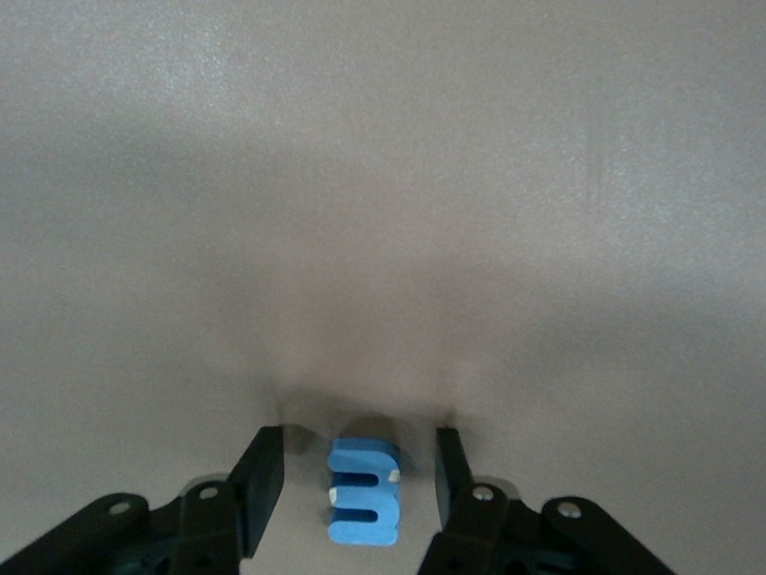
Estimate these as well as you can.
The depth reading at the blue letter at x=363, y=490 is 0.15 metres.
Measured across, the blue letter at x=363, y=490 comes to 0.02 metres.
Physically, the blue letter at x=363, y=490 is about 0.04 metres in length.
